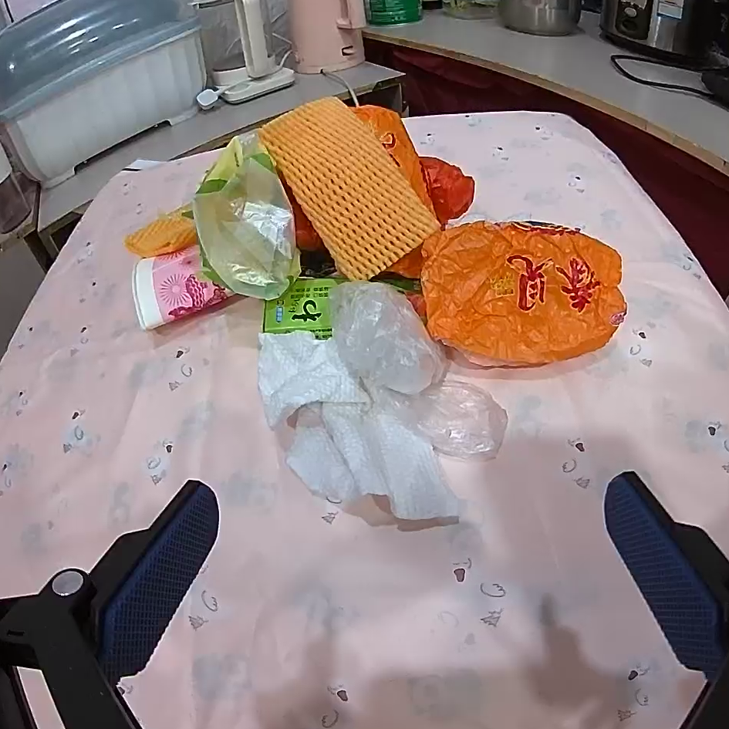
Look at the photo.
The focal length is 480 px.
Can you estimate how wide the orange plastic bag near [514, 294] actually is?
=> 8.9 centimeters.
Which is the more faraway one, the pink patterned cloth near [352, 669] or the orange plastic bag near [514, 294]?
=> The orange plastic bag.
Measure the straight-line distance from the orange plastic bag near [514, 294] to the pink patterned cloth near [352, 669].
=> 23.6 centimeters.
